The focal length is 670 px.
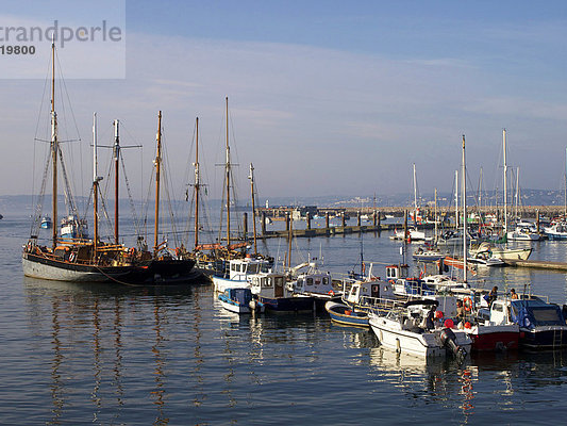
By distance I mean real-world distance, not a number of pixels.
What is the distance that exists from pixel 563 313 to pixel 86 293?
1744 inches

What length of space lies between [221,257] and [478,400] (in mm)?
49963

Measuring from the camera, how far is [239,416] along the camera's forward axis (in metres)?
26.5

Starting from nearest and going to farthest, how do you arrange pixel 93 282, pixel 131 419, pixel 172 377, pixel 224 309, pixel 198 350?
pixel 131 419 < pixel 172 377 < pixel 198 350 < pixel 224 309 < pixel 93 282

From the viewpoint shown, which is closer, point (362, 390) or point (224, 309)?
point (362, 390)

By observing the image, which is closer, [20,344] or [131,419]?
[131,419]

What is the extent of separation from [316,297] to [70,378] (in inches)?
884

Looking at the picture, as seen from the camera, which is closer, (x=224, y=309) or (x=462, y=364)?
(x=462, y=364)

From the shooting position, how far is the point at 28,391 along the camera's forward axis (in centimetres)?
3032

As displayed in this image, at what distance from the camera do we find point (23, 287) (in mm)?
70583

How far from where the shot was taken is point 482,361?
35.0m

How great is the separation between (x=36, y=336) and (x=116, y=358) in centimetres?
971

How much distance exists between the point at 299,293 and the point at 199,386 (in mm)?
22287

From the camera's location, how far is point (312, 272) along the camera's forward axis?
56748 mm

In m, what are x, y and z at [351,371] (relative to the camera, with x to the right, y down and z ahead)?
(3.43, 7.95, 33.75)

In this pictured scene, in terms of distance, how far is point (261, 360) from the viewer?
3628cm

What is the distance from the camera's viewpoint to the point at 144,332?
4429cm

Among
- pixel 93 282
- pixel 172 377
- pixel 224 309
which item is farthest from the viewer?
pixel 93 282

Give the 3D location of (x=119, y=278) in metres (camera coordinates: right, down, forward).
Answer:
(-16.94, 6.77, 69.39)

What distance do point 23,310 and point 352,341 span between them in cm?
2880

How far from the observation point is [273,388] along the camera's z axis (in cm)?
3070

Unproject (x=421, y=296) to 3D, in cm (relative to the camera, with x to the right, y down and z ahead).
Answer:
(1021, 617, 4949)

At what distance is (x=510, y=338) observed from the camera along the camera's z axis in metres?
36.2
